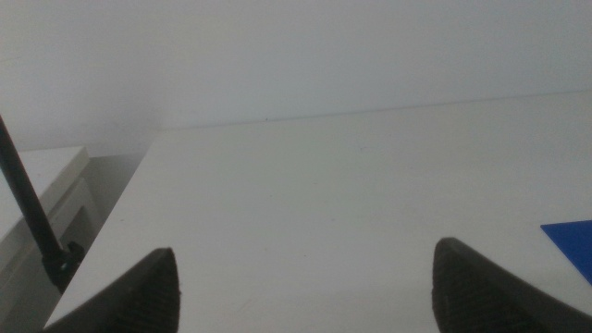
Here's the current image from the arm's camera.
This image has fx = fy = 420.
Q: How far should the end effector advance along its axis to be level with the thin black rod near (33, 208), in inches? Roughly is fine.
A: 11 in
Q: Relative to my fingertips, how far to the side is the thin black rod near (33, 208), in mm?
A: 265 mm left
